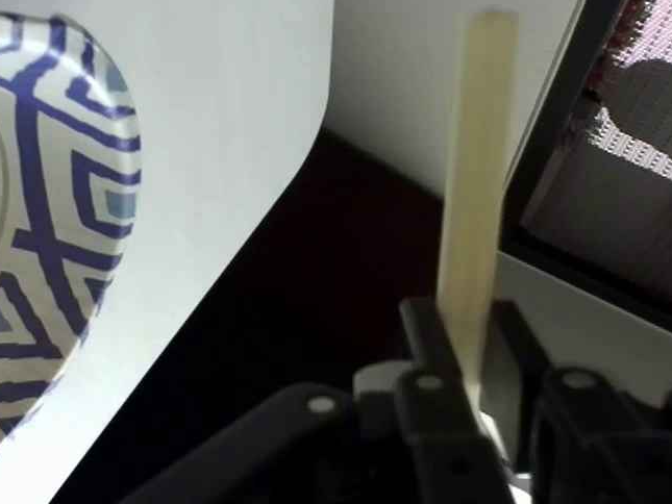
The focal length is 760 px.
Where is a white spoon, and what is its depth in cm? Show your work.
Pixel: (478, 160)
Endpoints: (444, 206), (502, 212)
Apparent span = √((502 - 444)² + (212 - 206)²) = 58 px
Actual span ≈ 1.1 cm
Distance from the camera = focal length × actual span / apparent span = 760 × 1.1 / 58 = 14.4 cm
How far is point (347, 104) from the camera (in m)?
1.028
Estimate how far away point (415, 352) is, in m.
0.145
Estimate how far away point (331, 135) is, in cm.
109.0
